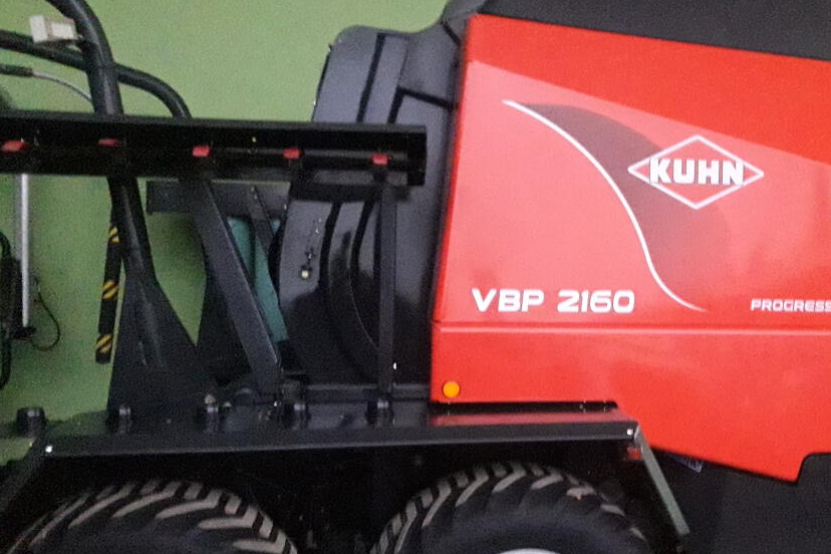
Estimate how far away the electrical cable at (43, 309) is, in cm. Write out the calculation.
Endpoints: (40, 277), (38, 350)
Real span: about 35.3 cm
Apparent span = sqrt((40 - 38)^2 + (350 - 277)^2) = 73 px
Focal length: about 970 px
Distance = focal length * real span / apparent span = 970 * 35.3 / 73 = 469.1 cm
